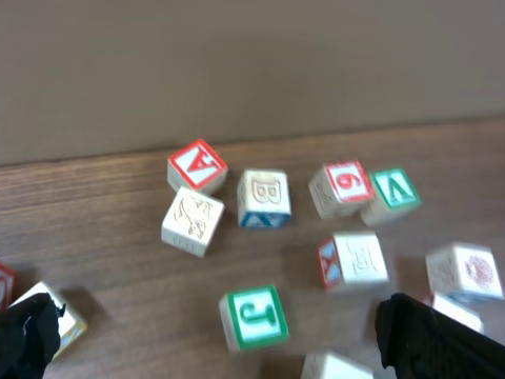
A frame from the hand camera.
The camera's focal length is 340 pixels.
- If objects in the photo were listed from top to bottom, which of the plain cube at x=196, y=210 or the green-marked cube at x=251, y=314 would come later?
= the green-marked cube
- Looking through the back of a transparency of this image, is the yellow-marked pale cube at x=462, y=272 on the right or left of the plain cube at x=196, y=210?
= left
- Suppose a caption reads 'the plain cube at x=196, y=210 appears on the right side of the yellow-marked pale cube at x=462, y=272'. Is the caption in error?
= yes
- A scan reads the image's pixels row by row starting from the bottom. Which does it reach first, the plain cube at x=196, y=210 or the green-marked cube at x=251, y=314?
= the green-marked cube
